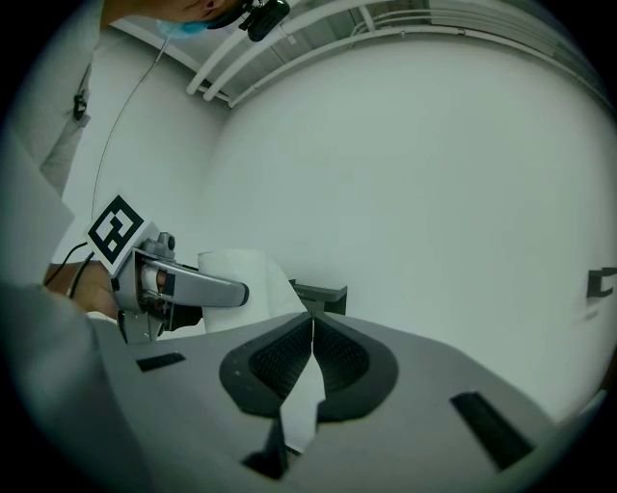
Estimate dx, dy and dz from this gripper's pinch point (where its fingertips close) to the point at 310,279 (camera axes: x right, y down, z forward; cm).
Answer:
(0.8, 6.2, 33.7)

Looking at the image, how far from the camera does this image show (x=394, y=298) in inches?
12.83

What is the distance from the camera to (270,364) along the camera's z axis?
5.7 cm

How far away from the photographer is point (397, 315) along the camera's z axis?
1.031 ft

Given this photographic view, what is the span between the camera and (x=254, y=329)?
0.237 ft

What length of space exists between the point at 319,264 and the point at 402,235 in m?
0.248

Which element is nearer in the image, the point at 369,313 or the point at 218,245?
the point at 369,313

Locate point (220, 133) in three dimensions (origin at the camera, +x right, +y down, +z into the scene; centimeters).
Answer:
(-86.0, -104.8, 105.9)

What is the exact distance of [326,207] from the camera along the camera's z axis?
1.492ft

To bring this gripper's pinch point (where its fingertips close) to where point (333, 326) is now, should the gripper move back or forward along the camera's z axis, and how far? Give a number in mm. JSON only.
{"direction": "back", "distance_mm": 29}

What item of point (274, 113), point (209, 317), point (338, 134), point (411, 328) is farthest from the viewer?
point (274, 113)

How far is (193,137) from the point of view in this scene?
90.2cm

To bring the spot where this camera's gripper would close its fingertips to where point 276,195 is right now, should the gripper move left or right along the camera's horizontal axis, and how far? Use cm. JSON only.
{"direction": "left", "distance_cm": 13.1}

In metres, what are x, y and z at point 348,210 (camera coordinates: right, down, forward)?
(0.113, -0.097, 0.420)

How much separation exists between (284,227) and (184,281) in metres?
0.428

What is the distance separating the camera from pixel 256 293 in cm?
14.0

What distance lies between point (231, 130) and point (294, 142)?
0.839m

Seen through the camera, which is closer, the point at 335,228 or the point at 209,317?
the point at 209,317

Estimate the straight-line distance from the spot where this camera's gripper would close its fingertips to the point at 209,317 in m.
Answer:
0.108

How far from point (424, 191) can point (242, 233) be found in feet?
2.292

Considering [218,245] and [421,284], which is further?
[218,245]

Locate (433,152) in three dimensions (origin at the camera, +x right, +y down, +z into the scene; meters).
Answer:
(0.368, -0.271, 0.315)

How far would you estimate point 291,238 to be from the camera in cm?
49.9

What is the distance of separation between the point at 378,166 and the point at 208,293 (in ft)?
1.638

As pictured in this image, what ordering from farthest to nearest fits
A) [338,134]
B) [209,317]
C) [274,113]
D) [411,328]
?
[274,113] > [338,134] > [411,328] > [209,317]

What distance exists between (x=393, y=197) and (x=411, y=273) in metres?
0.209

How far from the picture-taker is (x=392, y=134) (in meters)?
0.379
